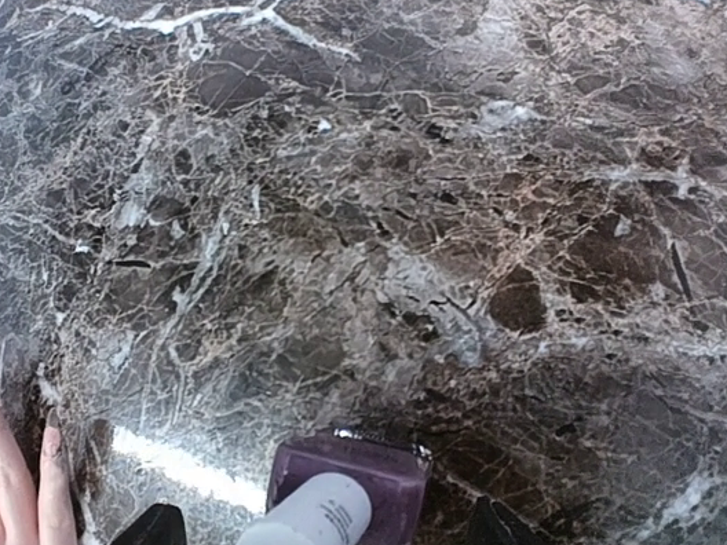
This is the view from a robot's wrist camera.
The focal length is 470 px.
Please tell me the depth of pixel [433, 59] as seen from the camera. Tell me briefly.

Around 13.9 centimeters.

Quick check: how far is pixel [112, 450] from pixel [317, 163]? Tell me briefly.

Just about 12.4 centimeters.

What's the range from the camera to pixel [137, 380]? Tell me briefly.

Estimated at 14.6 centimeters.

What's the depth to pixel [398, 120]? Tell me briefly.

Depth: 13.8 centimeters.

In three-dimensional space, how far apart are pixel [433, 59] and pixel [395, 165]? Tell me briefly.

roughly 3.8 centimeters

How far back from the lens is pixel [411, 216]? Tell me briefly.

Maybe 13.3 centimeters.

